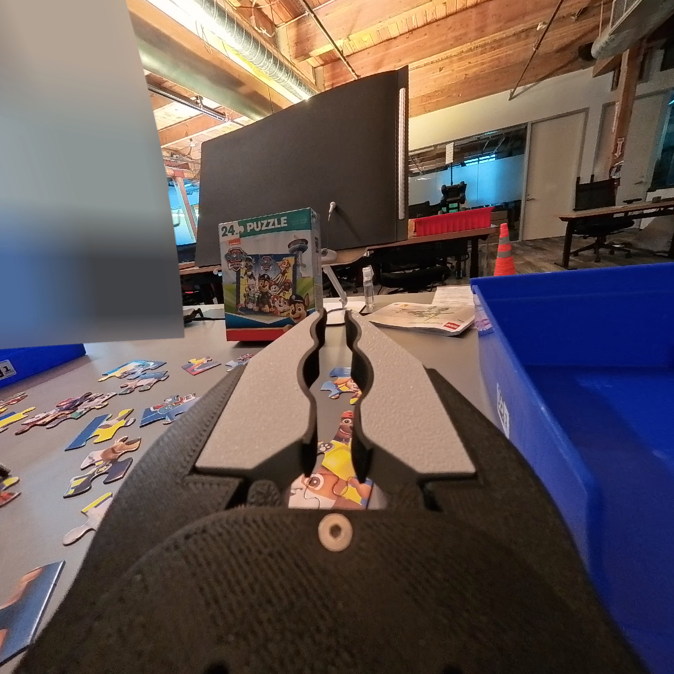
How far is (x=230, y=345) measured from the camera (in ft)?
1.749

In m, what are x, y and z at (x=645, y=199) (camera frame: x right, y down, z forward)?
(5.205, -2.322, 4.778)

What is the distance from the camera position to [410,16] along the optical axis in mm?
3638

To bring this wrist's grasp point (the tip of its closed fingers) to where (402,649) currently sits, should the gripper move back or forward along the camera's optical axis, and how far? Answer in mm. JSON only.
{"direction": "back", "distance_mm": 114}

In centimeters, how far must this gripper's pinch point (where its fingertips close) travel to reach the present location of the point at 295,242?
34.4

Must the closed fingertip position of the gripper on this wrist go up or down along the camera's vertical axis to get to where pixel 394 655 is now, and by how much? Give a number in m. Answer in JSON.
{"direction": "down", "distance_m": 0.057}

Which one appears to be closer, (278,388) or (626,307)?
(278,388)

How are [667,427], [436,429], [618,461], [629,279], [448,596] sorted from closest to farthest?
[448,596] < [436,429] < [618,461] < [667,427] < [629,279]

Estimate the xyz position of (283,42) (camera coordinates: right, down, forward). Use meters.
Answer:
(-0.686, -3.803, 3.649)

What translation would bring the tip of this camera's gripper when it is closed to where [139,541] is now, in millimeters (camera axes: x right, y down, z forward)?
(-36, 52, -101)

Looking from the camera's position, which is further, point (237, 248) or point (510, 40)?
point (510, 40)

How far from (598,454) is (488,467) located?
209 millimetres

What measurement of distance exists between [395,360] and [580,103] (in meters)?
7.712

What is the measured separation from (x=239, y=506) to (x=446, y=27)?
6.123 m

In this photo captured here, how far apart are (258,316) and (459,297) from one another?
425 millimetres

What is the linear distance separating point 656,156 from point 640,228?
1.638 meters

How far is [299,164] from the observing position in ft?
1.731

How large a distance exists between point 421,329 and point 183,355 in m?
0.428

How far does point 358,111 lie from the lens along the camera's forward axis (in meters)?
0.482

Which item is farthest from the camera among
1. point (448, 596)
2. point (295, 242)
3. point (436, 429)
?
point (295, 242)

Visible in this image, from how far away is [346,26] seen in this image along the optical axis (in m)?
3.414

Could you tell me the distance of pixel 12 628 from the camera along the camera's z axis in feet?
0.495

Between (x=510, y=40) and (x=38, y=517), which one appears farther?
(x=510, y=40)

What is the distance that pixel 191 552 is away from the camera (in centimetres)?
4.7

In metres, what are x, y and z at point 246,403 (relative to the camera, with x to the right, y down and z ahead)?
(-0.026, 0.019, 0.080)

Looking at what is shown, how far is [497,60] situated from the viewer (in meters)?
4.796

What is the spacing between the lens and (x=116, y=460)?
268 millimetres
